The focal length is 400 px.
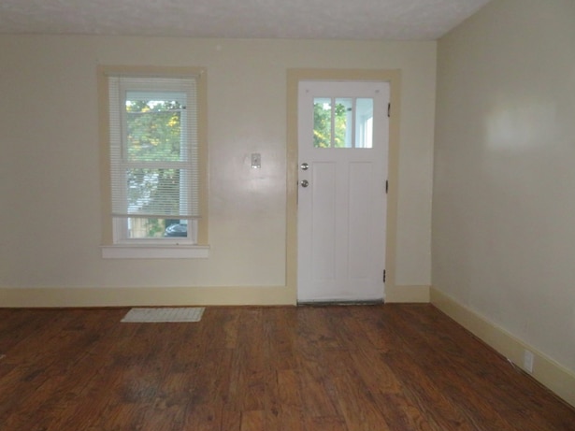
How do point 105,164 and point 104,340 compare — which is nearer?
point 104,340

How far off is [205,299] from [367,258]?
1523mm

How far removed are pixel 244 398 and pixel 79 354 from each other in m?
1.23

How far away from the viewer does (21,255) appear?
3.44 m

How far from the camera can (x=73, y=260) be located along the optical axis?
3469 millimetres

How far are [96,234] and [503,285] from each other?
10.5 feet

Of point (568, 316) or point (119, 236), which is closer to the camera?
point (568, 316)

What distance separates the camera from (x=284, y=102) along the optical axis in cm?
348

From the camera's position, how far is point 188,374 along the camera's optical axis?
2312mm

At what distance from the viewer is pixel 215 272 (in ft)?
11.6

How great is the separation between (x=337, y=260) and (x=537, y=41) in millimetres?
2177

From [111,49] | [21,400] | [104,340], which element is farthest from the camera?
[111,49]

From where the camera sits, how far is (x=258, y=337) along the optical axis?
2.86 meters

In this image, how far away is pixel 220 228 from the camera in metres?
3.53

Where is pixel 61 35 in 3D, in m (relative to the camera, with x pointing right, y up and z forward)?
(-1.90, 1.52, 3.33)

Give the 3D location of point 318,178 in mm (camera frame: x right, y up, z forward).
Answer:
(275, 334, 3547)

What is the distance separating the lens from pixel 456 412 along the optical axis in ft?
6.38

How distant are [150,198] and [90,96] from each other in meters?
1.00

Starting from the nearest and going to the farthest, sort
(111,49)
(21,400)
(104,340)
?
(21,400) → (104,340) → (111,49)

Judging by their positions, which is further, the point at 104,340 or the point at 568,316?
the point at 104,340

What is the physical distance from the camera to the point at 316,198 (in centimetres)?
357

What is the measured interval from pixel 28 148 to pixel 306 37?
8.39ft

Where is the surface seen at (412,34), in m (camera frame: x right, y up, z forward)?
(1.04, 1.51, 3.31)
